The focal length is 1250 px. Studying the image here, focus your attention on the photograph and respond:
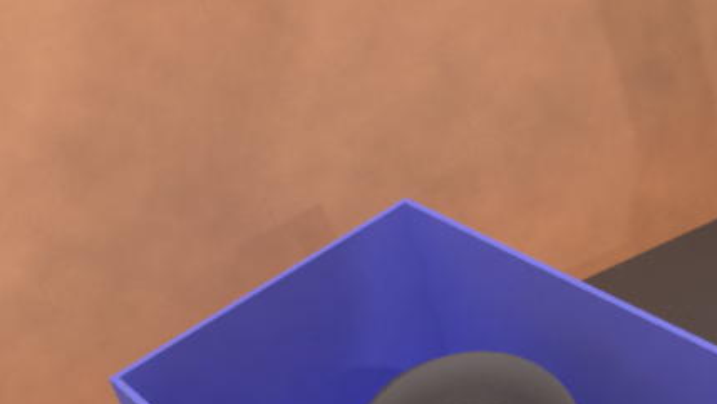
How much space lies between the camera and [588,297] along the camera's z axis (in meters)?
0.807

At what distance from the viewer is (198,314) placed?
111.4cm

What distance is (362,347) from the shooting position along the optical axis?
971mm

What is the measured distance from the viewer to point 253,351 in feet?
2.982

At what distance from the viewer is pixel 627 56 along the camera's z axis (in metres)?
1.168
